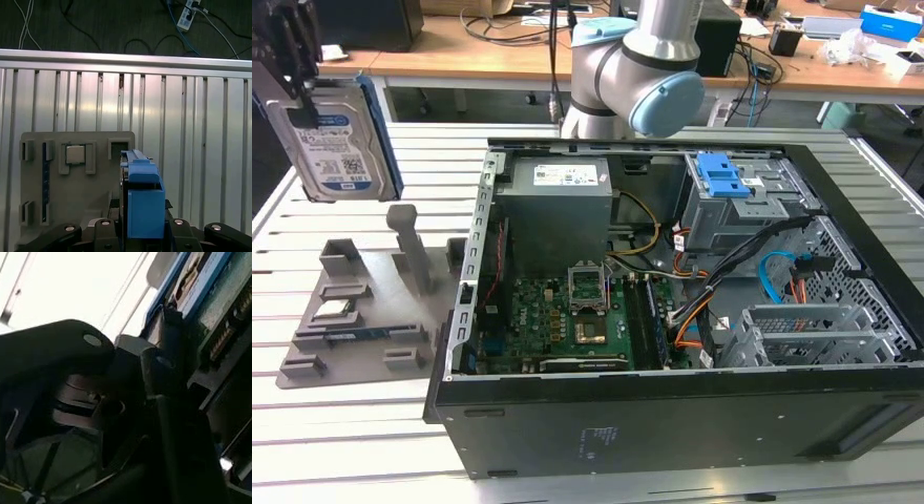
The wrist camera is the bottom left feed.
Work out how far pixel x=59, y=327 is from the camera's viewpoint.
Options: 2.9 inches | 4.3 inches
4.3 inches

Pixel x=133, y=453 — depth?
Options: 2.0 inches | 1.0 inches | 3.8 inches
3.8 inches

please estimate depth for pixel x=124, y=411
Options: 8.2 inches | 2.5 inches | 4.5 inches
4.5 inches

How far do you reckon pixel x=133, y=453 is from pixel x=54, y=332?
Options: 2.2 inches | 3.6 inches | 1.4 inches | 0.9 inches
1.4 inches

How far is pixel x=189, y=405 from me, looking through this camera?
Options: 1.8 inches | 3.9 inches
3.9 inches

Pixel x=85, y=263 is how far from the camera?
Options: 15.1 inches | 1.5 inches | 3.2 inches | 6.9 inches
15.1 inches

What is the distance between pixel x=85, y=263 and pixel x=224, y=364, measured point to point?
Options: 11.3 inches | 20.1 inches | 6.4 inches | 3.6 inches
11.3 inches

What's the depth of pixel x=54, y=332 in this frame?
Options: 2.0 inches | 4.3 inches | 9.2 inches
4.3 inches

